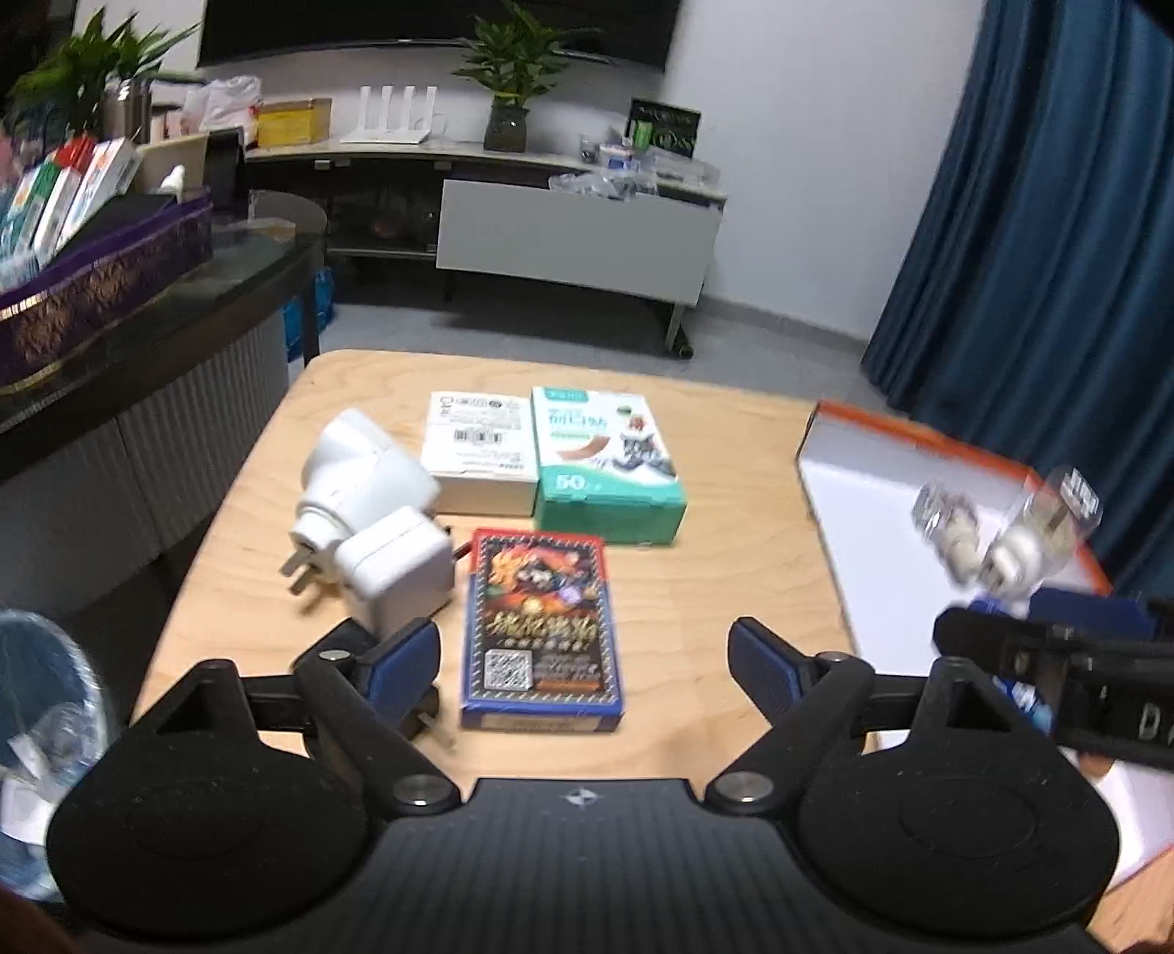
I'm curious how wide the green box @ 609,481 is.
A. 0.154 meters
B. 0.070 meters
B.
If you measured straight from the green box @ 609,481 to the white adapter @ 397,571 with a ruler, what would you get?
A. 0.229 meters
B. 0.115 meters
B.
Which has the larger depth value, the white adapter @ 397,571 or the green box @ 609,481?
A. the white adapter
B. the green box
B.
